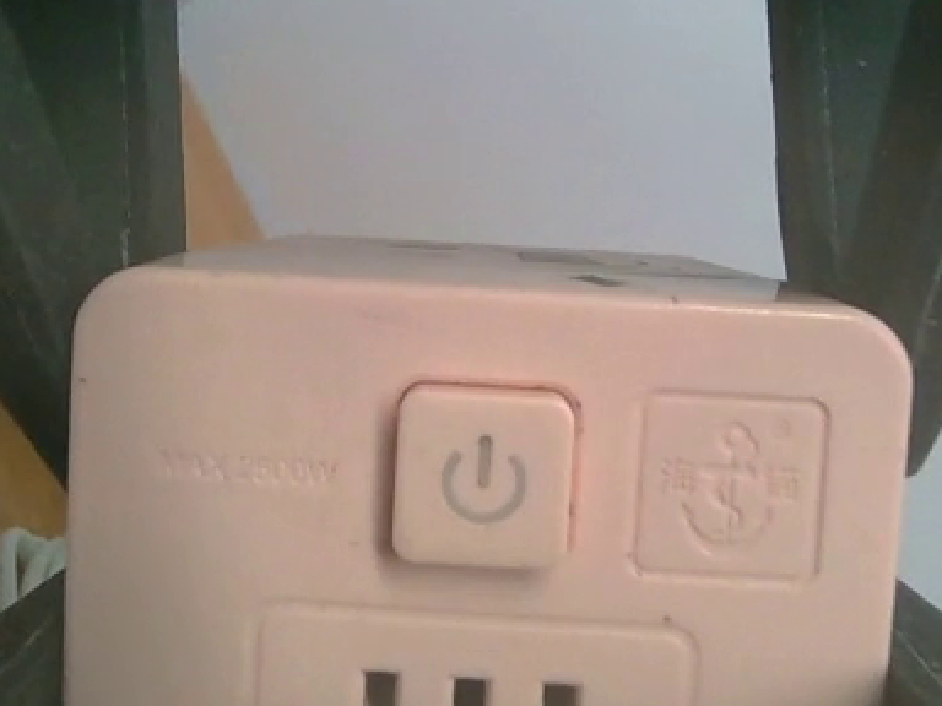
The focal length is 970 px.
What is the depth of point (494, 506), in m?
0.06
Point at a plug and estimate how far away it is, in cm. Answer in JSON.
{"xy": [469, 547], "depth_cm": 6.3}
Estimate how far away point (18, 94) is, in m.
0.07
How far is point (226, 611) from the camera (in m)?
0.07
